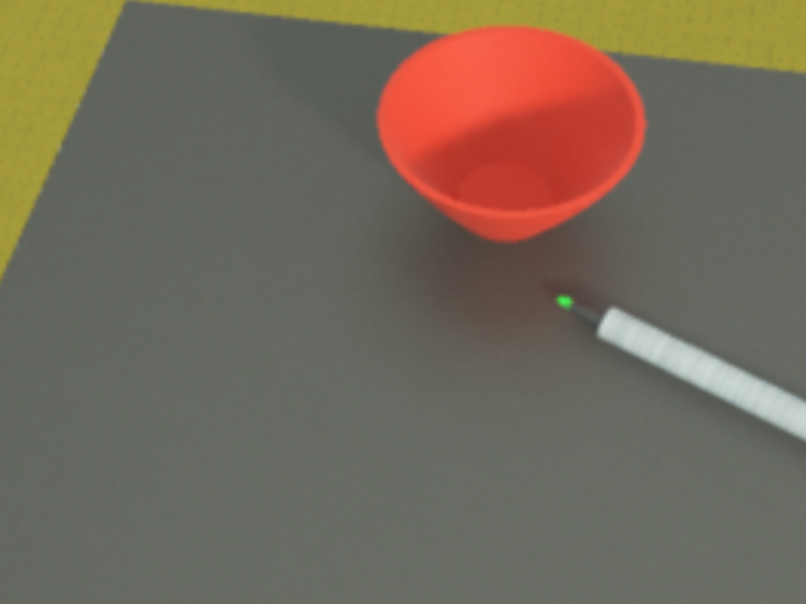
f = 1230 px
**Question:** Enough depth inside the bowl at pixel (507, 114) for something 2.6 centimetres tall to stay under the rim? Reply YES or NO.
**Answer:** YES

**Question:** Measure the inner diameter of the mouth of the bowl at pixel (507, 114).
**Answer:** around 10.2 centimetres

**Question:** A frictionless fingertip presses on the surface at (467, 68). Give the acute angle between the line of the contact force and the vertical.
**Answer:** around 61 deg

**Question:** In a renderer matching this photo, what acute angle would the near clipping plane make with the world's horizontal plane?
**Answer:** around 36 deg

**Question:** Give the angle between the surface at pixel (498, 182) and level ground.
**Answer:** around 0 deg

